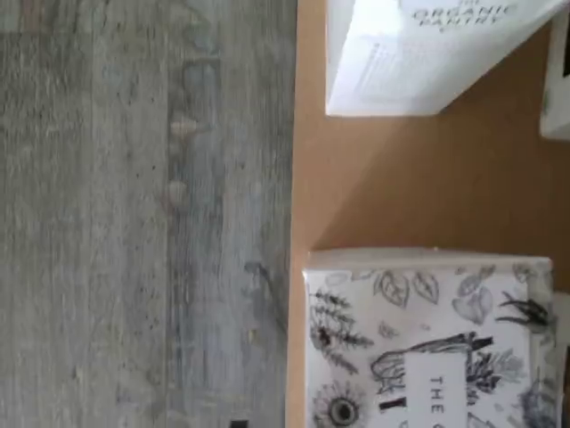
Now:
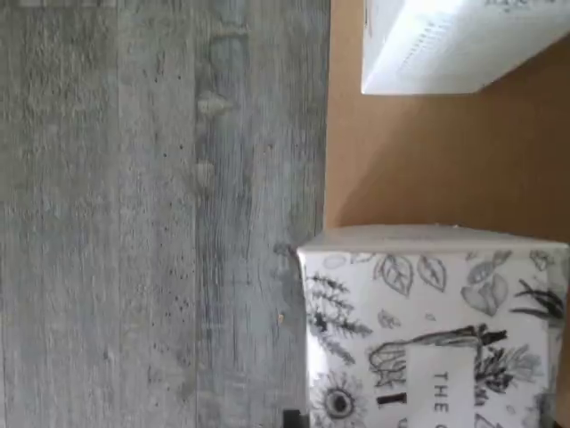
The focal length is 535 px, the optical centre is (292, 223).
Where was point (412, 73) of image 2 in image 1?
[370, 94]
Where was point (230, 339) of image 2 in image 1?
[200, 357]
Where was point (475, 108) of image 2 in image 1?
[433, 129]
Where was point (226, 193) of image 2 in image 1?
[198, 213]
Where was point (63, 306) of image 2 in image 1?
[32, 325]
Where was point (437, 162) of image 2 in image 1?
[398, 181]
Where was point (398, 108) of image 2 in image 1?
[361, 129]
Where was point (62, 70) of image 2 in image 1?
[38, 92]
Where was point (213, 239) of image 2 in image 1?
[184, 257]
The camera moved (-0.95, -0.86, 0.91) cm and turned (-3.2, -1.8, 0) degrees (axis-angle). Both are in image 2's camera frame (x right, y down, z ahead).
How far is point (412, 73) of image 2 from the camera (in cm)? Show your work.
Same point in image 1: (370, 94)
Lens distortion: small
Without the rotation = (370, 94) rotated by (3.2, 1.8, 0) degrees = (389, 61)
Shift in x = 389 − 412 = -23 px
Pixels from centre = 389 − 292 = 97 px
Depth = (focal length × move right − pixels from centre × move ahead) / shift = (535 × (-0.95) − 97 × 0.91) / (-23) = (-508.25 − 88.27) / (-23) = -596.52 / (-23) = 25.9 cm
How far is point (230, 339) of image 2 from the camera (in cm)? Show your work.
Same point in image 1: (200, 357)
Lens distortion: small
Without the rotation = (200, 357) rotated by (3.2, 1.8, 0) degrees = (218, 325)
Shift in y = 325 − 339 = -14 px
Pixels from centre = 325 − 223 = 102 px
Depth = (focal length × move down − pixels from centre × move ahead) / shift = (535 × (-0.86) − 102 × 0.91) / (-14) = (-460.1 − 92.82) / (-14) = -552.92 / (-14) = 39.5 cm
